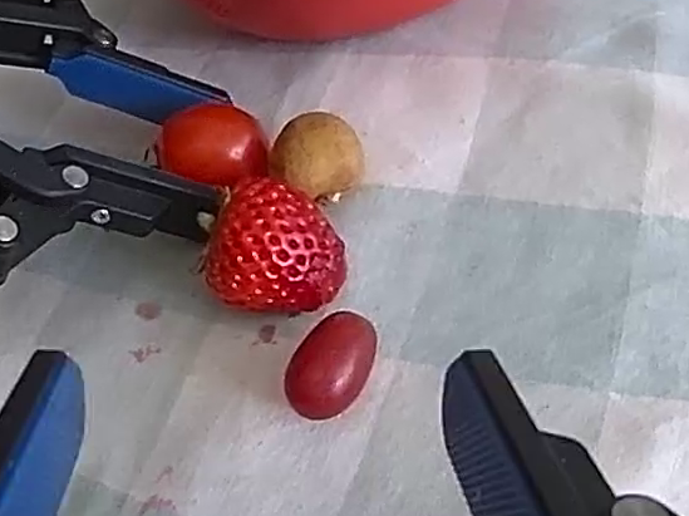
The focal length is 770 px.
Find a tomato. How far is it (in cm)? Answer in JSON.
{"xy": [216, 145], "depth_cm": 22.3}
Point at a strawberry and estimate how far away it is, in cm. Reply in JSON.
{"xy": [271, 252], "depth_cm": 18.8}
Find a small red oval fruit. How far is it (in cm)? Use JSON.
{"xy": [328, 372], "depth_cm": 17.3}
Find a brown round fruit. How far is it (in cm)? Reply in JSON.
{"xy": [320, 156], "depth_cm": 21.1}
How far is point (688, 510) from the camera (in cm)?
13.5
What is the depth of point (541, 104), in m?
0.222
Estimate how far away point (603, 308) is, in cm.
17.5
